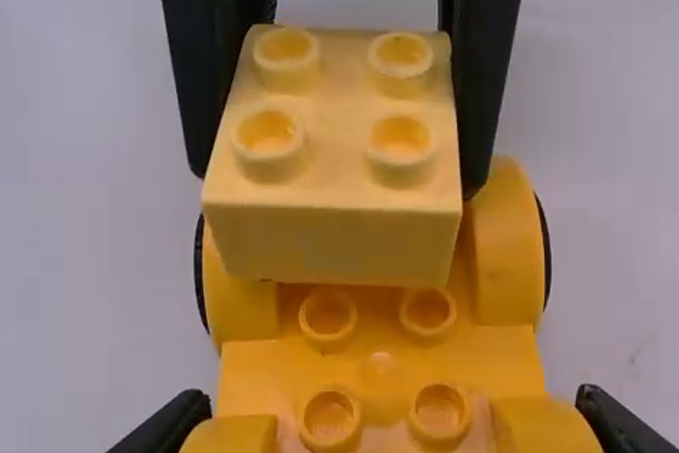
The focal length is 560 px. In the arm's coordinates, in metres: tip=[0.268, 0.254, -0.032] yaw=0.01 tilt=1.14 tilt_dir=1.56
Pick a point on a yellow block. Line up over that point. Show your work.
Yellow block: pixel (331, 185)
Spot straight below the gripper: (389, 420)
Error right in the picture ≈ -0.010 m
Error up in the picture ≈ 0.015 m
Picture right, in the arm's axes = (cos(yaw), sin(yaw)) = (cos(0.01), sin(0.01)) = (1.000, 0.010)
Picture up, in the arm's axes = (-sin(yaw), cos(yaw)) = (-0.010, 1.000)
Move = error right * picture right + error up * picture up = -0.010 * (1.000, 0.010) + 0.015 * (-0.010, 1.000) = (-0.010, 0.015) m
Goal = tip + move = (0.268, 0.254) + (-0.010, 0.015) = (0.258, 0.269) m
Distance to move = sqrt((-0.010)^2 + 0.015^2) = 0.018 m
Lined up before moving (within 0.02 m)? 0.018 < 0.02, so yes
